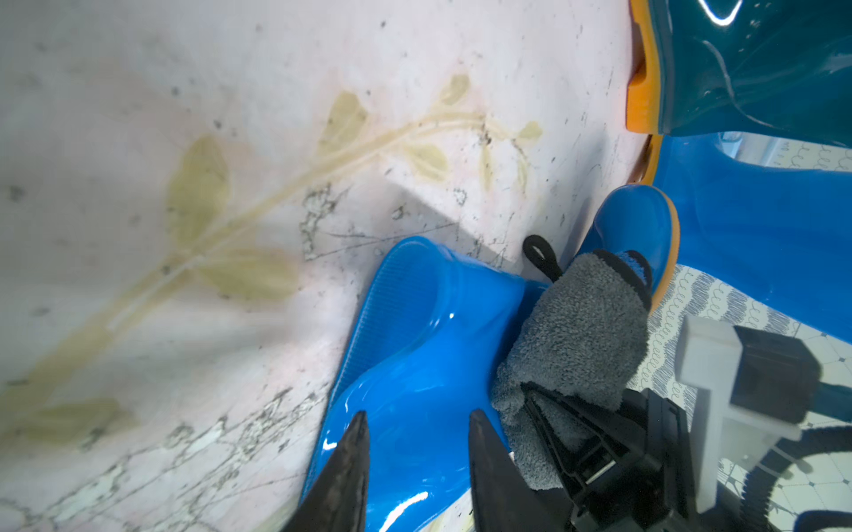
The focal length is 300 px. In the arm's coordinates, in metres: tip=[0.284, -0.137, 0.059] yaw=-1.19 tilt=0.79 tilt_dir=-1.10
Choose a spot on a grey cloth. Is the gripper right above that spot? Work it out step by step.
Grey cloth: at (581, 344)
Where the gripper would land: (352, 365)
Offset right in the picture ≈ 0.122 m
Offset up in the picture ≈ -0.031 m, ignoring height (the point only appears above the landing spot because of the viewpoint)
Picture right, in the arm's axes = (cos(yaw), sin(yaw)) = (cos(-1.19), sin(-1.19)) = (0.372, -0.928)
Picture up, in the arm's axes = (-sin(yaw), cos(yaw)) = (0.928, 0.372)
Move = offset right * picture right + offset up * picture up = 0.122 * (0.372, -0.928) + (-0.031) * (0.928, 0.372) = (0.017, -0.125) m
Target = tip + move = (0.284, -0.137) + (0.017, -0.125) = (0.301, -0.262) m
Length of the move = sqrt(0.017^2 + (-0.125)^2) = 0.126 m
Lined up (within 0.02 m)? 0.126 >= 0.02, so no
